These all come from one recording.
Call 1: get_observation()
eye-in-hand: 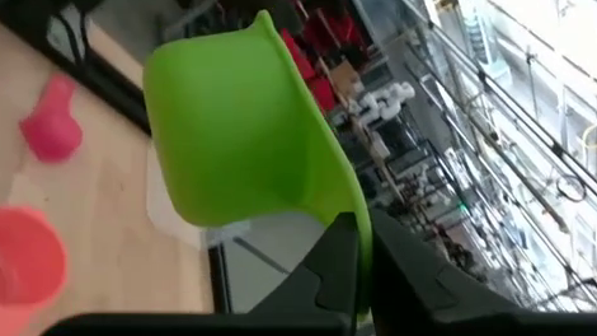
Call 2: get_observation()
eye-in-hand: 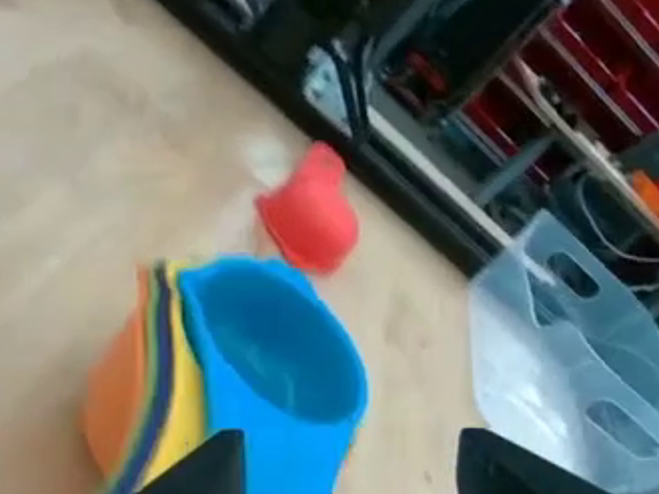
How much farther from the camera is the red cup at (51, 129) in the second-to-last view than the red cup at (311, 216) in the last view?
7.7 centimetres.

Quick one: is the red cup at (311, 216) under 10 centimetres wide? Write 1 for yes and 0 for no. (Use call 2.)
1

